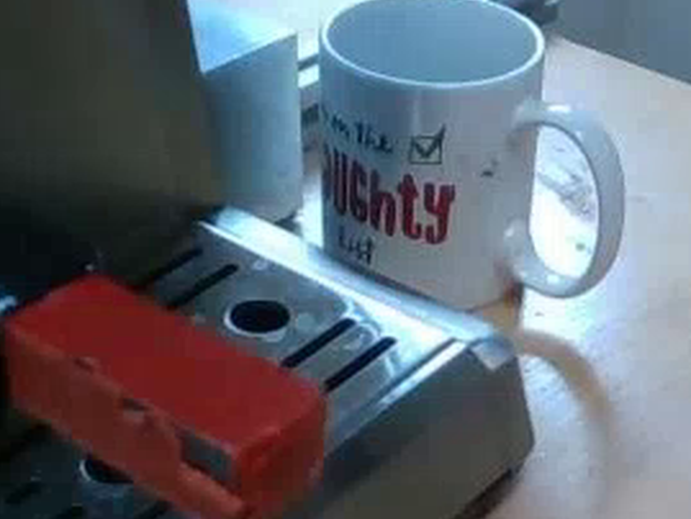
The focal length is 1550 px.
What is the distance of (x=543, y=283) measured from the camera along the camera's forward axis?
58.2 centimetres

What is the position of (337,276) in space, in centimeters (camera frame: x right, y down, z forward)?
(-0.3, 0.5, 50.2)

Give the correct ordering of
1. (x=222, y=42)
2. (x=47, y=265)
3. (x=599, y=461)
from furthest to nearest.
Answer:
(x=222, y=42) → (x=599, y=461) → (x=47, y=265)

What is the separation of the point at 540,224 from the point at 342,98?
0.127 metres

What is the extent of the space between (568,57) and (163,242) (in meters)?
0.323

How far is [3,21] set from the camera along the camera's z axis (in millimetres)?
434

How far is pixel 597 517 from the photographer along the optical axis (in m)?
0.484

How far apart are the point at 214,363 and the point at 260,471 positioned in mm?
20

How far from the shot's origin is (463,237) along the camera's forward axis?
0.565m

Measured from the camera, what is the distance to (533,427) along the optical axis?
0.488 metres

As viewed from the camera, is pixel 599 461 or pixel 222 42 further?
pixel 222 42

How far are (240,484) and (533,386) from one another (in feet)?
1.126

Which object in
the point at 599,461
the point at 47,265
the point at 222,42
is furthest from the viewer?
the point at 222,42

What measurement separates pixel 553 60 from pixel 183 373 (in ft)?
1.879

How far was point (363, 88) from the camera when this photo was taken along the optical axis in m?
0.537

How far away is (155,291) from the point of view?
0.491 meters

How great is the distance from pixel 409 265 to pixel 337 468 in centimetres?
16.5

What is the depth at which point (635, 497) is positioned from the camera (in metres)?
0.491

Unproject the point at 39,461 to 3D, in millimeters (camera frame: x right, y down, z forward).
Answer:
(-80, 54, 420)

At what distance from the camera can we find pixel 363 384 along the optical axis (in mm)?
448

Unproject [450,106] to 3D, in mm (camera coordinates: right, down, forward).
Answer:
(36, -52, 532)

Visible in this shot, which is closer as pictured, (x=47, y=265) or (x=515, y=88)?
(x=47, y=265)
